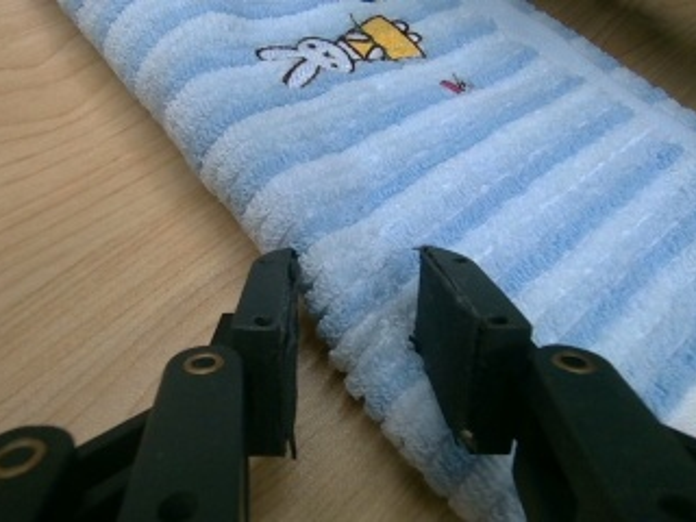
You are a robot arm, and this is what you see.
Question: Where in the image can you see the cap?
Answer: Not in frame.

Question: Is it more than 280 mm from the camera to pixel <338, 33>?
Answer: No.

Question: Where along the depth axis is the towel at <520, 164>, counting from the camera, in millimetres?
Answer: 134

